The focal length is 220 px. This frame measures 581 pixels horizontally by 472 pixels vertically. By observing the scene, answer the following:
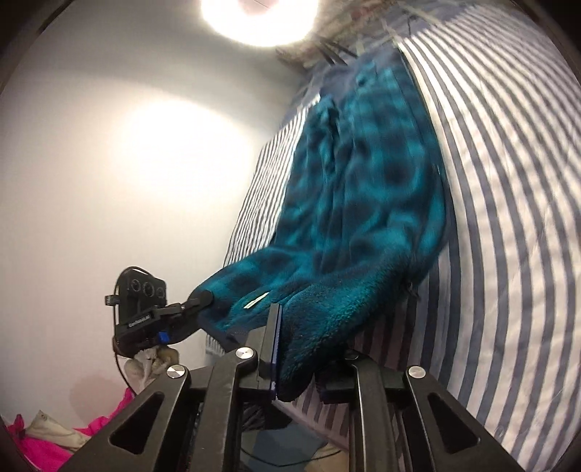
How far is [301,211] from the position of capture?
0.34 metres

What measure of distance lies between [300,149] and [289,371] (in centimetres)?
42.4

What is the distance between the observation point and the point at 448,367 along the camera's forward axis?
0.409 feet

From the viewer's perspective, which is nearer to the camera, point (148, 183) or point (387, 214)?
point (387, 214)

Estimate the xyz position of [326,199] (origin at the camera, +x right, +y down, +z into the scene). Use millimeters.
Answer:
(47, -66, 292)

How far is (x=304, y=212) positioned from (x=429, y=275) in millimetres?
208

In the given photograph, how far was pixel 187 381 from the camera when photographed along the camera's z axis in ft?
0.20

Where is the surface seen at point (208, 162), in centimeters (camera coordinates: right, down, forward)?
(-27.7, -28.9, 66.6)

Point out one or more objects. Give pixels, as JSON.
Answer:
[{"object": "small white tag", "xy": [256, 301]}]

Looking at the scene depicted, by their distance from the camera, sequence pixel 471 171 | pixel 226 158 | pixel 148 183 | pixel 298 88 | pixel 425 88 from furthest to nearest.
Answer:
pixel 298 88 → pixel 226 158 → pixel 148 183 → pixel 425 88 → pixel 471 171

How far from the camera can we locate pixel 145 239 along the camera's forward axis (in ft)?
1.79

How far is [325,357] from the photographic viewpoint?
0.258 ft

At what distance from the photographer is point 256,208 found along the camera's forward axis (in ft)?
1.92

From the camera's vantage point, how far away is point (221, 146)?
69.5 cm

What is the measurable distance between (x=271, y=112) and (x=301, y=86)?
10.77 inches

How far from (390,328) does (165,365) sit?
0.29 metres

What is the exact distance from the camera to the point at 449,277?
15.5 cm

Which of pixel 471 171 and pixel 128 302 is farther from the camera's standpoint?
pixel 128 302
